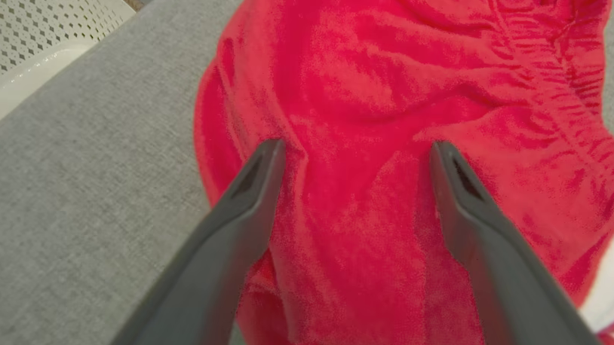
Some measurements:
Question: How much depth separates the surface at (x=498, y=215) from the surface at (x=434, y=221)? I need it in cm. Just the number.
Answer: 2.0

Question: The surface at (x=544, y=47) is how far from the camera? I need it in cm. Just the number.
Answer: 11.7

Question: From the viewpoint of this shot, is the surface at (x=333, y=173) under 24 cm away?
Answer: Yes

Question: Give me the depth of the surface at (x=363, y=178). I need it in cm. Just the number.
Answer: 10.3

